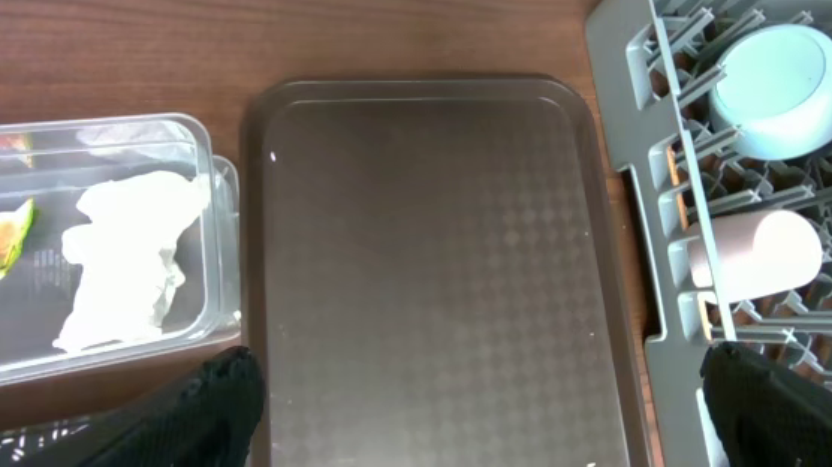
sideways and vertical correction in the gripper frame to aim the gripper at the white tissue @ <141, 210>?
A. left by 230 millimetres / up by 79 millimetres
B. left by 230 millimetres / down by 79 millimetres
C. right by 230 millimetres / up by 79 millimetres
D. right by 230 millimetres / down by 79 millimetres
B
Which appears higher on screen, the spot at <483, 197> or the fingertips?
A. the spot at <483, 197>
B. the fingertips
A
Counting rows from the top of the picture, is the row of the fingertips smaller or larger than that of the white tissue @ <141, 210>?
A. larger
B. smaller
A
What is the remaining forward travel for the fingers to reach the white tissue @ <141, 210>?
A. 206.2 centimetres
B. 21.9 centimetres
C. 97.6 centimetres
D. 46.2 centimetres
B
